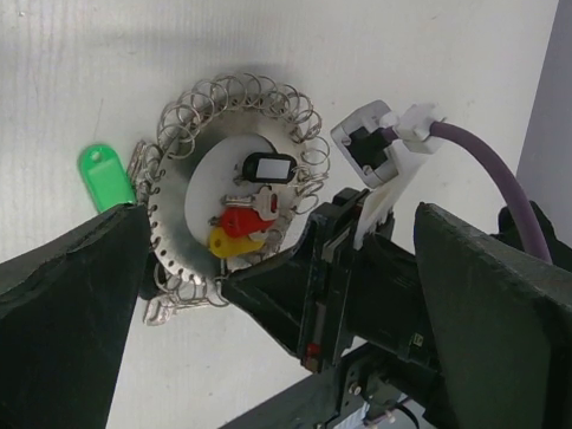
Which way the yellow tag @ column 226, row 246 moves to reach the green tag @ column 101, row 168, left or right in the image: left.
Along the image's vertical axis, the green tag @ column 101, row 168 is displaced from the yellow tag @ column 226, row 246 in this direction: up.
